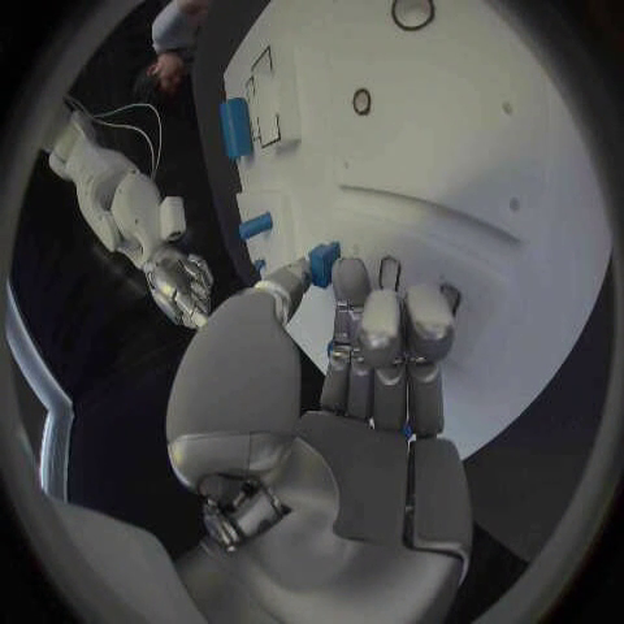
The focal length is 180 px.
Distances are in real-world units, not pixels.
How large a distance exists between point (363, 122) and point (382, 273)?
0.243ft

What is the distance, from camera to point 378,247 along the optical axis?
0.348ft

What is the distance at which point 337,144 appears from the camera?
9.3 centimetres

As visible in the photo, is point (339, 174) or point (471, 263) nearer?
point (471, 263)

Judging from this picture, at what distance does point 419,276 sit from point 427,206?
31 millimetres

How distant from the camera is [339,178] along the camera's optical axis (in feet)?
0.342

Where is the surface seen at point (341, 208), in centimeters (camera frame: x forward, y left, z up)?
(11.9, -1.8, 5.9)

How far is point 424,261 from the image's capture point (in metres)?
0.085

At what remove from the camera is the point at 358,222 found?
11.1 cm

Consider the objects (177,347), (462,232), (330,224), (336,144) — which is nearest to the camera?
(462,232)

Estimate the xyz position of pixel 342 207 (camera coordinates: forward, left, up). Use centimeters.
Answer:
(11.8, -1.9, 5.9)

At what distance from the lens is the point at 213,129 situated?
0.277 m

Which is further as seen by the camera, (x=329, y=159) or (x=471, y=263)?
(x=329, y=159)

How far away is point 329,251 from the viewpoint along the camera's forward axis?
4.91 inches

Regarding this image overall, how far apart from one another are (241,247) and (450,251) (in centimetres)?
43.3

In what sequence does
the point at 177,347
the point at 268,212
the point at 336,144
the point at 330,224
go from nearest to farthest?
the point at 336,144, the point at 330,224, the point at 268,212, the point at 177,347

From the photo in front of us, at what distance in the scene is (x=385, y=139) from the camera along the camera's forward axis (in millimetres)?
70

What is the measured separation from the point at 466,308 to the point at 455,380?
5.1cm

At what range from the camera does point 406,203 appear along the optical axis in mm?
82

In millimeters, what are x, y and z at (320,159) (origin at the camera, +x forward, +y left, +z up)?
(115, -3, 91)

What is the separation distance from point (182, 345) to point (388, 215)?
1433mm

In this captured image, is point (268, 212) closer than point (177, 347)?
Yes
